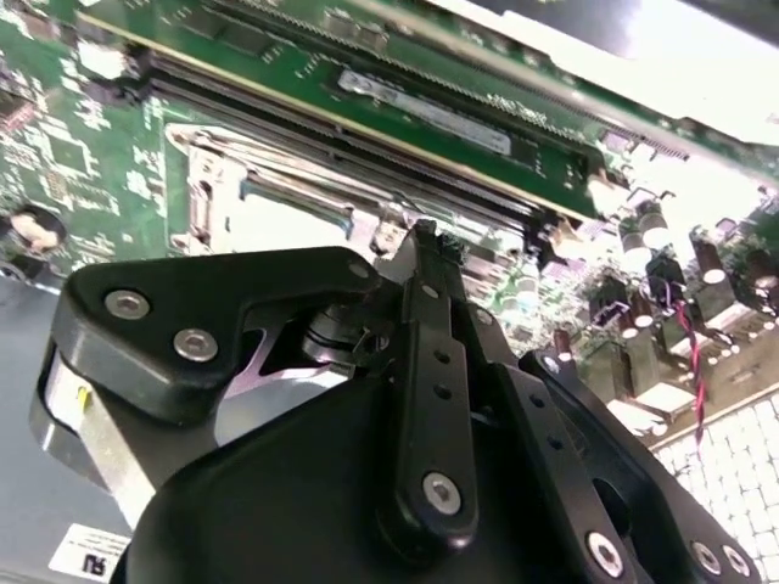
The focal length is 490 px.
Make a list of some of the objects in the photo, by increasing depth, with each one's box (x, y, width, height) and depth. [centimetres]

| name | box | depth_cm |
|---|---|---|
| green RAM module | [344, 0, 435, 185] | 6.5 |
| green RAM module | [79, 0, 526, 219] | 12.2 |
| black capacitor | [638, 202, 33, 47] | 15.1 |
| black capacitor | [745, 249, 34, 41] | 15.3 |
| black capacitor | [646, 254, 40, 56] | 15.4 |
| black capacitor | [691, 238, 36, 47] | 15.4 |
| red and black wire | [676, 302, 31, 151] | 15.6 |
| black capacitor | [618, 220, 34, 51] | 15.7 |
| black capacitor | [629, 290, 25, 38] | 17.3 |
| black capacitor | [589, 276, 40, 51] | 17.4 |
| black capacitor | [617, 311, 22, 30] | 18.0 |
| green circuit board | [0, 12, 208, 263] | 18.8 |
| black capacitor | [553, 328, 19, 35] | 20.2 |
| black capacitor | [7, 203, 60, 50] | 21.2 |

